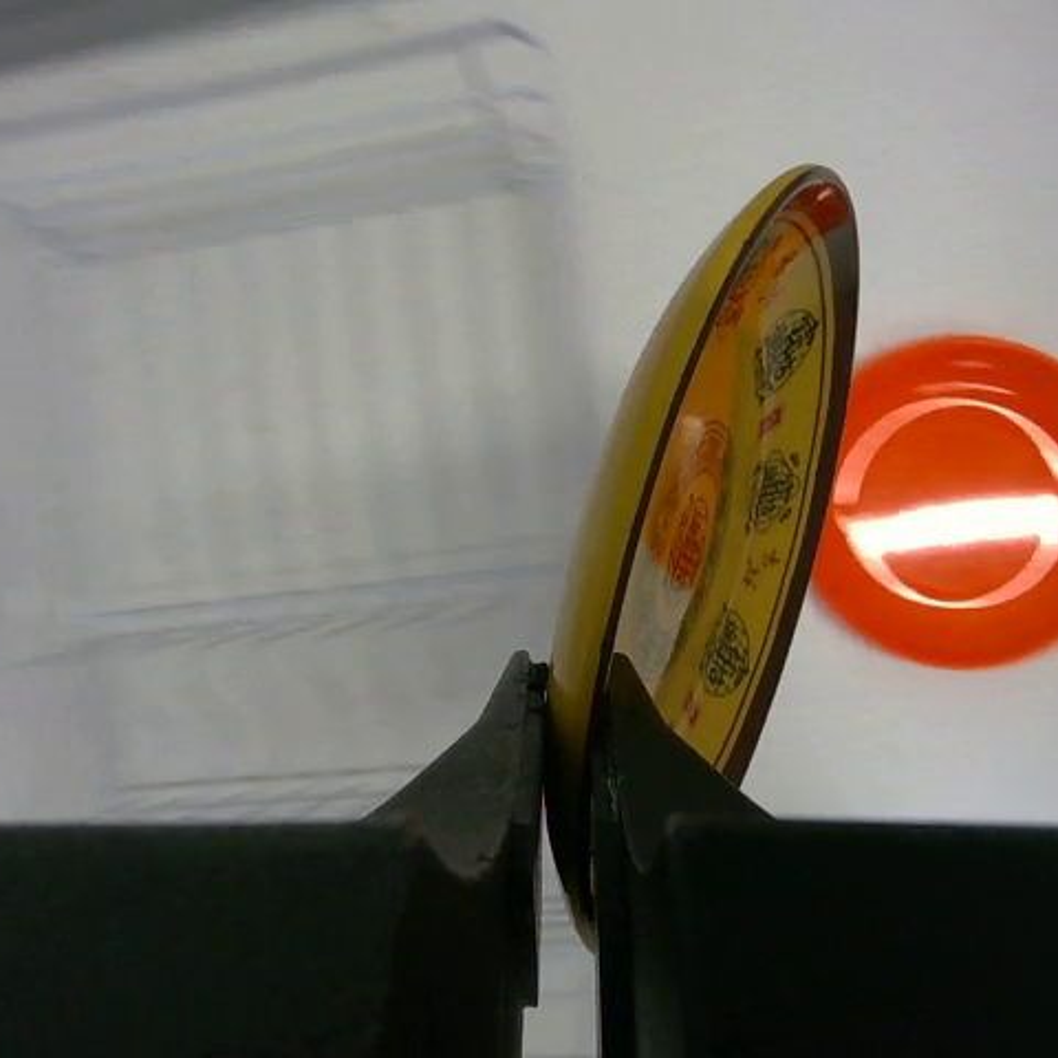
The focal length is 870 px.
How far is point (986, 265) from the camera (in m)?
0.41
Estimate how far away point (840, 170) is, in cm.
41.2
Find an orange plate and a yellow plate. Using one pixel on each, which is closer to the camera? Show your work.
Orange plate: at (984, 512), depth ≈ 41.0 cm
Yellow plate: at (704, 516), depth ≈ 19.6 cm
Comparison: 19.6 < 41.0
Closer: yellow plate
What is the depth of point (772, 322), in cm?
18.6
